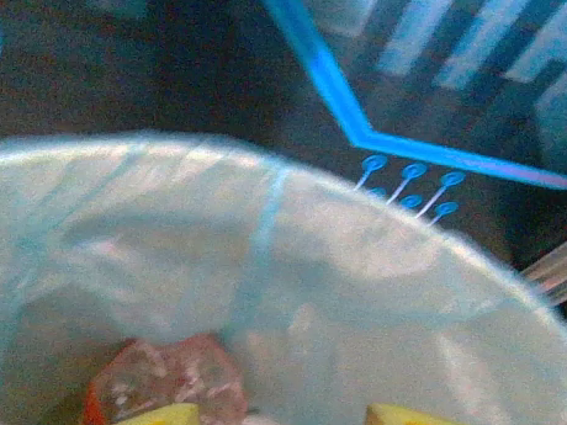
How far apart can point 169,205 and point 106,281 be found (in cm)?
4.2

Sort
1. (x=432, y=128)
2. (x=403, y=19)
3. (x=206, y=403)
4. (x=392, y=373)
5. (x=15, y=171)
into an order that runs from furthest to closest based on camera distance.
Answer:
(x=432, y=128) → (x=403, y=19) → (x=206, y=403) → (x=392, y=373) → (x=15, y=171)

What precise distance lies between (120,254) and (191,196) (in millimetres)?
35

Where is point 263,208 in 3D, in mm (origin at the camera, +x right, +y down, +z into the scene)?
(-6, -1, 142)

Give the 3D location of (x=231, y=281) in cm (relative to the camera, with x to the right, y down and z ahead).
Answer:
(-1.9, 2.5, 17.0)

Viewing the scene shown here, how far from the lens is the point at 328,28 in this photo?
304 millimetres

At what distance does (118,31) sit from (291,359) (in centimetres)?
22.9

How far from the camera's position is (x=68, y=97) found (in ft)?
1.124

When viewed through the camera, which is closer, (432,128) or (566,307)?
(432,128)

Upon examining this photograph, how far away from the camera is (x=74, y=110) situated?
35.2 cm

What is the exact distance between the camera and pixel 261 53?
317mm

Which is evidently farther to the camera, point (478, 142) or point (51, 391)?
point (478, 142)

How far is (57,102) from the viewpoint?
346 mm

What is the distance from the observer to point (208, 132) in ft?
1.223

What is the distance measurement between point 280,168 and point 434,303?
6.2cm

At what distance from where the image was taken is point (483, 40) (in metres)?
0.311

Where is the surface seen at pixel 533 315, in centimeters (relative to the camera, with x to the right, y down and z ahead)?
(6.9, 2.9, 13.2)

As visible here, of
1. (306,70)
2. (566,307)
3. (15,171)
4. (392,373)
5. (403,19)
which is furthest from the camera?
(566,307)

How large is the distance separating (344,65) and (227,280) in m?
0.206

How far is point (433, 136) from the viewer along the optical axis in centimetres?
37.9

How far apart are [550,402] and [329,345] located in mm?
73

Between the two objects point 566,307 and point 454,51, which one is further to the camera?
point 566,307

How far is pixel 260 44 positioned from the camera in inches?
12.30
